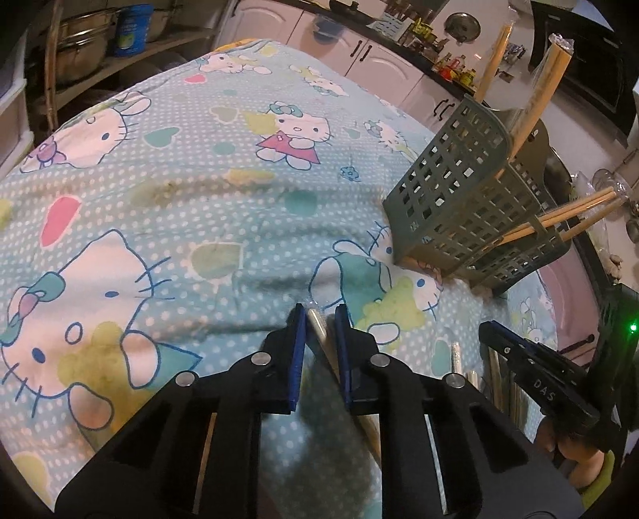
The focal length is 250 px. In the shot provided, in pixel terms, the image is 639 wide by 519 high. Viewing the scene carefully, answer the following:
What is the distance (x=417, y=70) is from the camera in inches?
44.13

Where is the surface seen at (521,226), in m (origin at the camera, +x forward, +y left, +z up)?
(0.150, -0.166, 0.023)

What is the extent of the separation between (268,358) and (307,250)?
7.2 centimetres

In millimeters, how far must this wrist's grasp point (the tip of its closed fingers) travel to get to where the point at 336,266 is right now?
32

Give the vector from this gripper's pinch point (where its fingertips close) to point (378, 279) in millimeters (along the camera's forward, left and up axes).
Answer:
(21, -37, 19)

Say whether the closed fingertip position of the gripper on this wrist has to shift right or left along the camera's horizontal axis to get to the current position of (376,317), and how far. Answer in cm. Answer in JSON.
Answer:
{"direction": "right", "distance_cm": 3.4}

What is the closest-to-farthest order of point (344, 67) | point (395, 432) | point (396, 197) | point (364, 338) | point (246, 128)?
point (395, 432), point (364, 338), point (246, 128), point (396, 197), point (344, 67)

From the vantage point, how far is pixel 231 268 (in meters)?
0.113

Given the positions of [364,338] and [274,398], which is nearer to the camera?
[274,398]

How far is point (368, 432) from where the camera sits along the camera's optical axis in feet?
0.313

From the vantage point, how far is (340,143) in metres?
0.231

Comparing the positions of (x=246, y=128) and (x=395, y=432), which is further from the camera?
(x=246, y=128)

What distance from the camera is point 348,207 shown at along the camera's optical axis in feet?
0.579

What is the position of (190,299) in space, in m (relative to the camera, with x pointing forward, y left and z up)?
(0.095, 0.056, -0.020)

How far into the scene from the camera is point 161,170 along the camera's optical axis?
0.120m

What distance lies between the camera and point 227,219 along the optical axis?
0.125 m

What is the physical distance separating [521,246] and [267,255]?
21.1cm

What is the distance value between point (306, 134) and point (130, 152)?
154 mm

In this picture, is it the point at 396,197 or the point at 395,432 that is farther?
the point at 396,197

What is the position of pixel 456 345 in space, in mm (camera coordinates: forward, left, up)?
(152, -101, -68)

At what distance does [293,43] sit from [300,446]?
1.605 m

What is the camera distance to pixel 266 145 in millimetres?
176

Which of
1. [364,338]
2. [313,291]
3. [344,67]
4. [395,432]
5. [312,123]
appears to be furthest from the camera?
[344,67]

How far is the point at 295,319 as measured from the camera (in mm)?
105

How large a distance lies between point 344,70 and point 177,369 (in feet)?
5.254

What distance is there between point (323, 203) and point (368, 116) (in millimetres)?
251

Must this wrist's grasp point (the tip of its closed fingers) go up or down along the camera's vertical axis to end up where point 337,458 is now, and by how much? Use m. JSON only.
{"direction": "down", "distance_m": 0.058}
